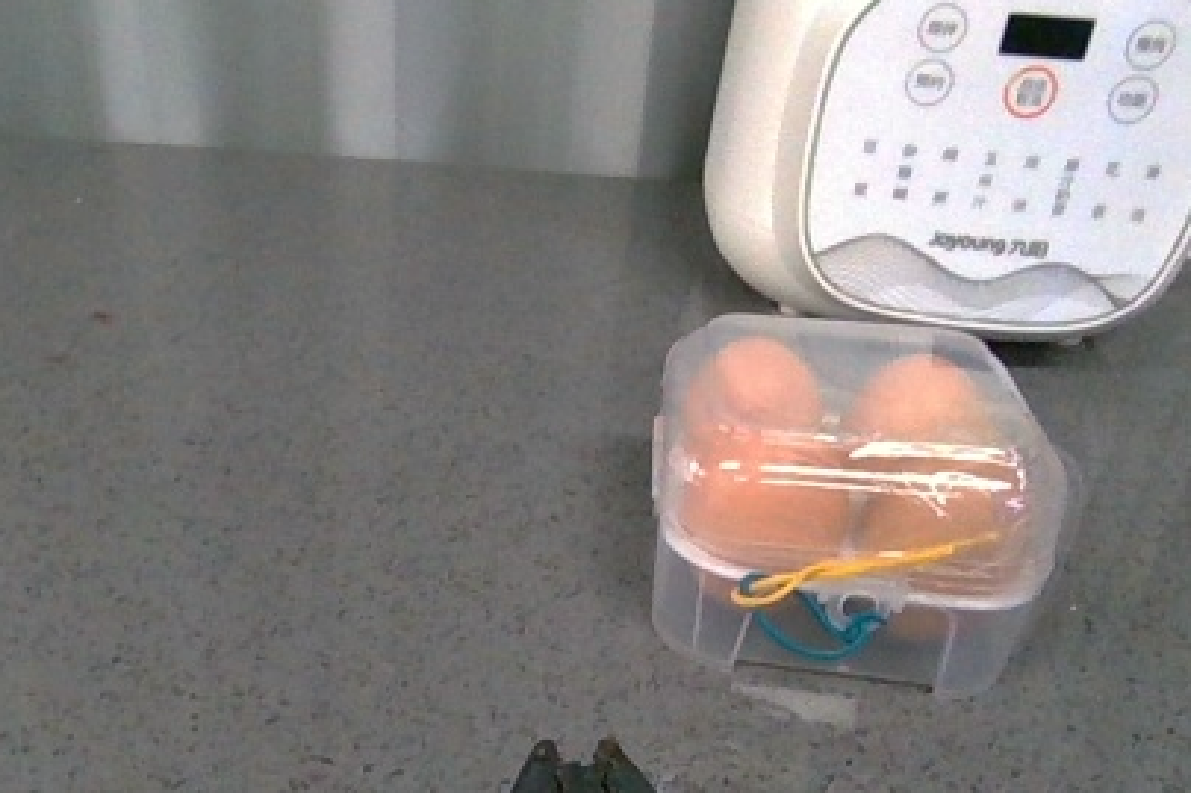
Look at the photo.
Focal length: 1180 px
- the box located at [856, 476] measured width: 0.103m.
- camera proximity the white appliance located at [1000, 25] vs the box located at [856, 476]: The box.
